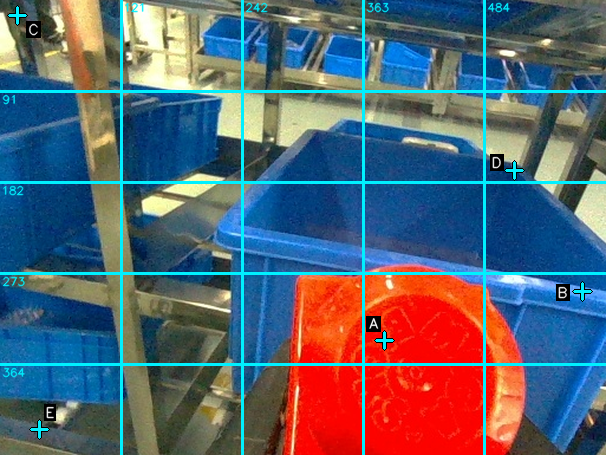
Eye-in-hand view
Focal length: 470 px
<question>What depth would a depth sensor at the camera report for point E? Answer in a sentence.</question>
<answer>It's roughly 87.4 cm from the lens.</answer>
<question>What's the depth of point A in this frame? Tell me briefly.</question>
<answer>Around 6.5 cm.</answer>
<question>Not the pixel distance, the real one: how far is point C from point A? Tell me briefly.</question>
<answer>About 145.6 cm apart.</answer>
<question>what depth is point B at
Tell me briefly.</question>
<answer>Roughly 34.4 cm.</answer>
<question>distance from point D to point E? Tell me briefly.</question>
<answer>~95.5 cm</answer>
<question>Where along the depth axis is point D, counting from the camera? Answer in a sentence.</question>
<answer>The camera is 74.5 cm from point D.</answer>
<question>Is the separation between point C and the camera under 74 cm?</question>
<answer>no</answer>
